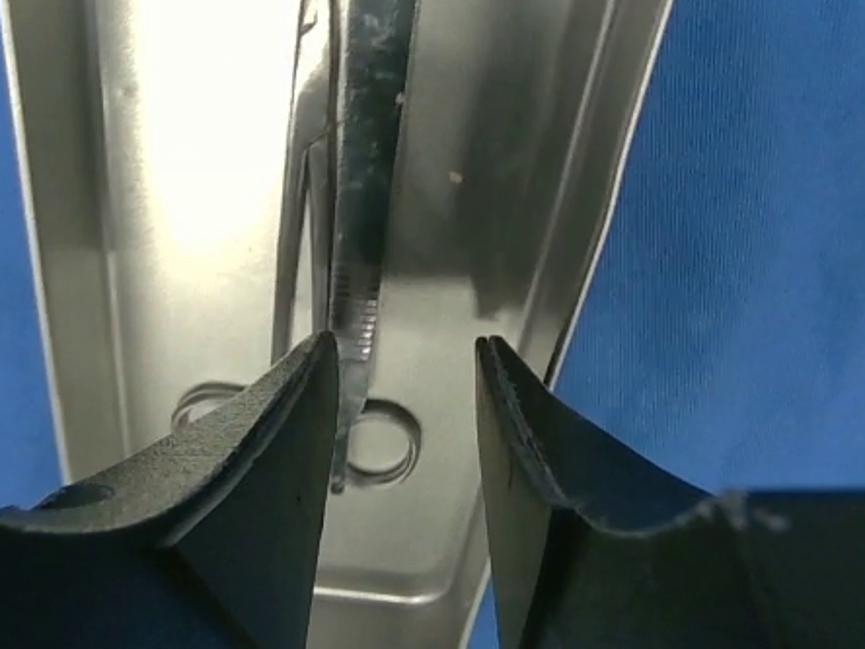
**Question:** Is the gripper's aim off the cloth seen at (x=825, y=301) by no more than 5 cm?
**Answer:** no

